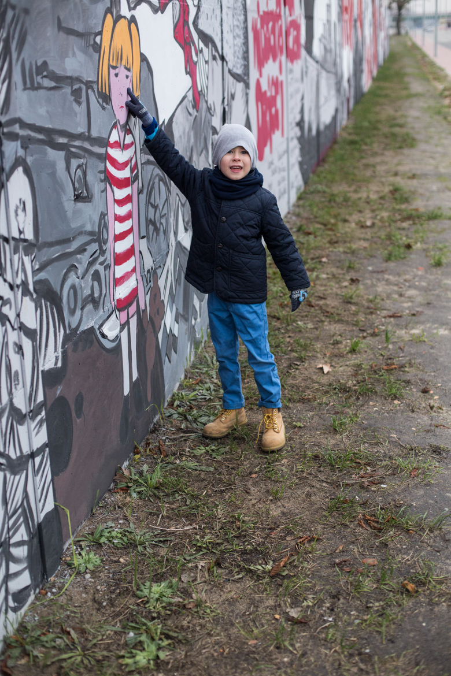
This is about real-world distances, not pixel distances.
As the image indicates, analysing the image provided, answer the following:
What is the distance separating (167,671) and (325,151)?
11.3 meters

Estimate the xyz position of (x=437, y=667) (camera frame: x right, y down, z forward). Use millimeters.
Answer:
(698, 1083, 2061)

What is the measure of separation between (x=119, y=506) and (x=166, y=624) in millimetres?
728

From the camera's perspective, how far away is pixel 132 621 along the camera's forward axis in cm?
226

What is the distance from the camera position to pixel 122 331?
299 centimetres

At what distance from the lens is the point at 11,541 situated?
2.09m

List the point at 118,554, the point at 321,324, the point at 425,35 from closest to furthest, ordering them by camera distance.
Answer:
1. the point at 118,554
2. the point at 321,324
3. the point at 425,35

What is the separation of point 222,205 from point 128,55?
820 mm

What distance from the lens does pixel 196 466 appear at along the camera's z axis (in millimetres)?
3232

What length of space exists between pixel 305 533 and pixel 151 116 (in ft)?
6.89

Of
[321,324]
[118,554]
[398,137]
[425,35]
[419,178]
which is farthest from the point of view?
[425,35]

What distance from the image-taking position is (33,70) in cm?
208

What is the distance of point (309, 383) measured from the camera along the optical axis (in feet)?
13.6

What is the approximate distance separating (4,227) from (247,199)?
1.42 metres

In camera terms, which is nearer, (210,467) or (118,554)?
(118,554)

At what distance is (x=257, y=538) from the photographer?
8.90ft

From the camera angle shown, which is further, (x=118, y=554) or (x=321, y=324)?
(x=321, y=324)

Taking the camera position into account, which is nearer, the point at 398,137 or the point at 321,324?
the point at 321,324

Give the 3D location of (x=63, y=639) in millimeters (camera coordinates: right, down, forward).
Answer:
(-555, 1035, 2148)

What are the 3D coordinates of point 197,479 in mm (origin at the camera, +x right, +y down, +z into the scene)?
(-140, 708, 3131)

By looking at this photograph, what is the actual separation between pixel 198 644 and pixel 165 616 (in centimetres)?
17

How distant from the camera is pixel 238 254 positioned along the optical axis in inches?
124

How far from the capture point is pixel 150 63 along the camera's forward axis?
3275mm
